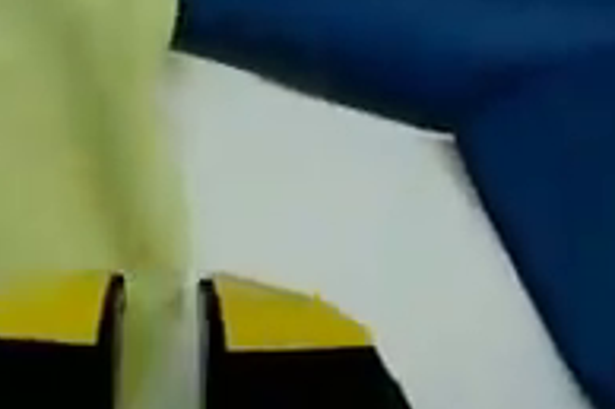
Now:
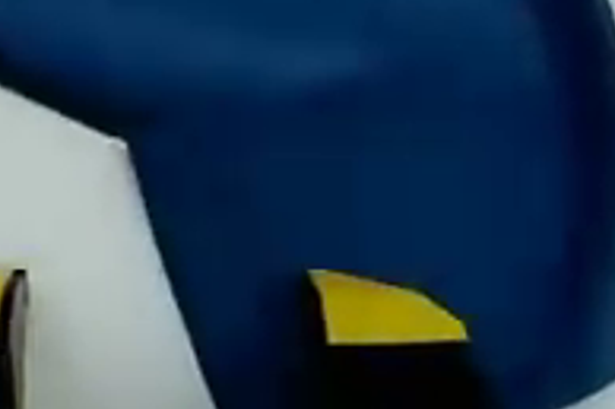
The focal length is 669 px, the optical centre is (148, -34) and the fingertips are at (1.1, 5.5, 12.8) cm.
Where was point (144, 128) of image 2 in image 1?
[465, 118]
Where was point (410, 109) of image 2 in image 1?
out of view
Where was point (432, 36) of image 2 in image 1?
out of view
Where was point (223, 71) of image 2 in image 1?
[517, 53]
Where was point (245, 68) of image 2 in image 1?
[533, 48]
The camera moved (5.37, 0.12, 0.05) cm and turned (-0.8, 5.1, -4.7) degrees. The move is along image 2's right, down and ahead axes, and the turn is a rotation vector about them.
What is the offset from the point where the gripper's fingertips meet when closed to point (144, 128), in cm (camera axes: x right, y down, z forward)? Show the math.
In image 1: (465, 118)
Lens distortion: too large to triangulate
Depth ≈ 13.9 cm
Right of the camera = (x − centre x) × depth / focal length = (144 − 148) × 13.9 / 669 = -0.1 cm
Down from the camera = (y − centre y) × depth / focal length = (128 − (-34)) × 13.9 / 669 = 3.4 cm
From the fingertips = (right, down, depth) − fingertips = (-0.1, 3.4, 13.9) − (1.1, 5.5, 12.8) = (-1.2, -2.1, 1.1) cm
Between the fingers? no
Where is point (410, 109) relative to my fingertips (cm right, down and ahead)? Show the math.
In image 1: out of view, so can't triangulate
Depth ≈ 14.0 cm
Right of the camera ≈ 5.9 cm
Down from the camera ≈ 3.2 cm
From the fingertips = (right, down, depth) − fingertips = (5.9, 3.2, 14.0) − (1.1, 5.5, 12.8) = (4.8, -2.3, 1.2) cm
Between the fingers? no
